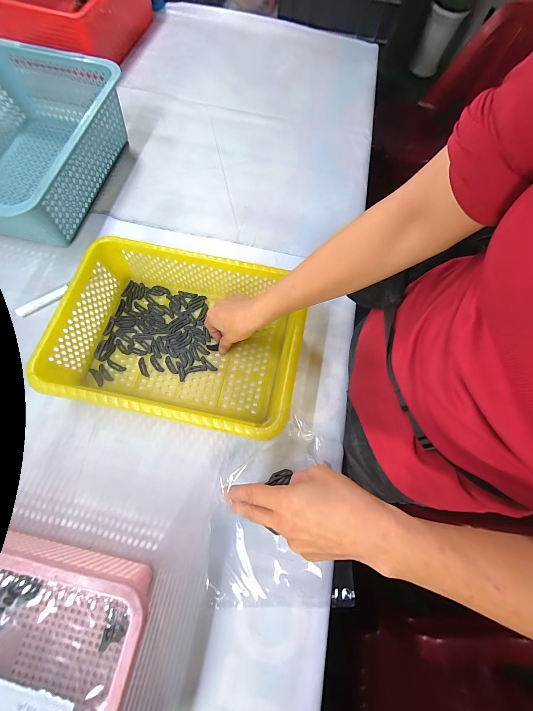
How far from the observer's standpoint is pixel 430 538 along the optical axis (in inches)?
7.75

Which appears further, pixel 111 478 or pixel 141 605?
pixel 111 478

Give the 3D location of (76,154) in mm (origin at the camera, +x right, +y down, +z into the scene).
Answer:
(-335, -356, 477)

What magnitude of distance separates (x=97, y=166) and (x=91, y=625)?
29.99 inches

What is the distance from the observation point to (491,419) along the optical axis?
209 mm

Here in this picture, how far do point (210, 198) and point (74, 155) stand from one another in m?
0.243

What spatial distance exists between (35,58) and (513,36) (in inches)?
51.72

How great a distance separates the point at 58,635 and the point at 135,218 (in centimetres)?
66.8

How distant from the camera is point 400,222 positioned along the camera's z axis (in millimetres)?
270

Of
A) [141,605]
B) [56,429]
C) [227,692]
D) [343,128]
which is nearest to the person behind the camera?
[141,605]

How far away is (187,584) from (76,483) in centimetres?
21.3

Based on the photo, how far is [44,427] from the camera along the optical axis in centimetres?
42.0

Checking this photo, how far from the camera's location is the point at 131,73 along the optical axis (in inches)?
27.86

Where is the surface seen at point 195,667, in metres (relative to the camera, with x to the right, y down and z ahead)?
(-0.088, 0.389, 0.337)

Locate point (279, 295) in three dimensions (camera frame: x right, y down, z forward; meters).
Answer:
(0.017, -0.076, 0.342)

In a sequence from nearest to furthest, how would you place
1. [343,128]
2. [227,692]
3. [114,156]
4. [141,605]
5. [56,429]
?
[141,605], [227,692], [56,429], [114,156], [343,128]

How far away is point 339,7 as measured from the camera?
29.35 inches

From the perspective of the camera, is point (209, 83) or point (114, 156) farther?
point (209, 83)

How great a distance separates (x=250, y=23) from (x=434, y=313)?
1072 millimetres

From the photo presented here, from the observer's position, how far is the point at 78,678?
1.098 ft

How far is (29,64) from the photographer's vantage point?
0.548m

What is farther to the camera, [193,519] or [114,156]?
[114,156]

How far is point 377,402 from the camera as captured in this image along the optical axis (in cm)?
33.7
